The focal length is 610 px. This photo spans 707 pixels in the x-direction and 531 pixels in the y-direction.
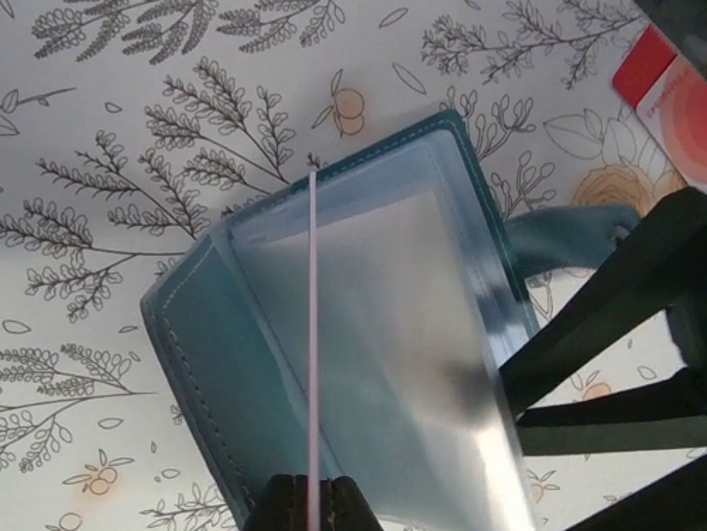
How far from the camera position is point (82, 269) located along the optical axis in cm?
16.1

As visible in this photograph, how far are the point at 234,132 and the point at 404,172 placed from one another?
0.163 ft

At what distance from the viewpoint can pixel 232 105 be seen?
0.173 m

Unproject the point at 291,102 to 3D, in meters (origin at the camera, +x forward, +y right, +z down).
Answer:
(0.179, -0.019, -0.048)

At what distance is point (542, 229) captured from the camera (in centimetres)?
21.4

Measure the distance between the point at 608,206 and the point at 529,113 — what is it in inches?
1.80

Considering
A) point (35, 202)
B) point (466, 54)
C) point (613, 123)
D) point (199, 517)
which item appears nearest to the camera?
point (35, 202)

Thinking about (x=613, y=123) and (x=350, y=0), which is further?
(x=613, y=123)

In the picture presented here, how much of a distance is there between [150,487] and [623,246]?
0.144 m

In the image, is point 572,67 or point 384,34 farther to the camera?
point 572,67

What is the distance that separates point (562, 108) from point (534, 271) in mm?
56

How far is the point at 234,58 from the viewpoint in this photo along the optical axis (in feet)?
0.566

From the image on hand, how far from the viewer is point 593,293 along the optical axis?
0.150 metres

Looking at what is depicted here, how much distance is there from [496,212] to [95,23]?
132 mm

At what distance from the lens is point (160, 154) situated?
16.7 centimetres

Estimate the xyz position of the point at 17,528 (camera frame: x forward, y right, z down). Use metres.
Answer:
(0.160, -0.094, 0.073)

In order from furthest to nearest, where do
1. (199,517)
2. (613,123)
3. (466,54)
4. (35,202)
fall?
(613,123)
(466,54)
(199,517)
(35,202)

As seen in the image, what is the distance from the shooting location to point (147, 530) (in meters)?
0.173

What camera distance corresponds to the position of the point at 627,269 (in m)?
0.148

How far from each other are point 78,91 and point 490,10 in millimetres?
129

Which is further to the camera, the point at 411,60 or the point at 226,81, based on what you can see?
the point at 411,60

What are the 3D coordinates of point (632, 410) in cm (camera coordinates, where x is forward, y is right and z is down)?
(16.1, 7.1, 3.7)

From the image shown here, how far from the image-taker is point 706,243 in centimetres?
14.2
